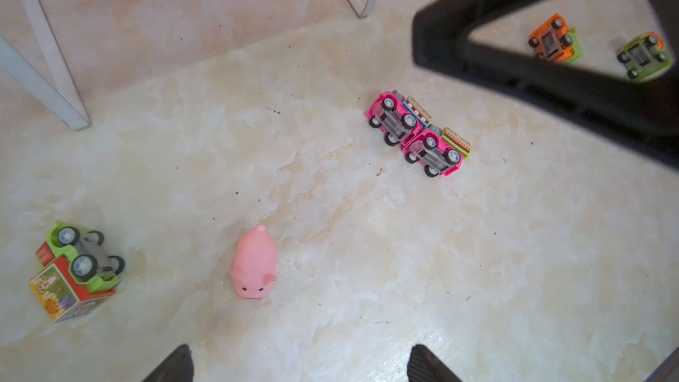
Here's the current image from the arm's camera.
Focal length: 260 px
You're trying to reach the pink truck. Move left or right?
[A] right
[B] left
A

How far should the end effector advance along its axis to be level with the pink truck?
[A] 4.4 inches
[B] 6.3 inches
B

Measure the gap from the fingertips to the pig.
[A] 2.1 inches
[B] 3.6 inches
B

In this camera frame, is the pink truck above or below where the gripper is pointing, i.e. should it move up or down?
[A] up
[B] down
A

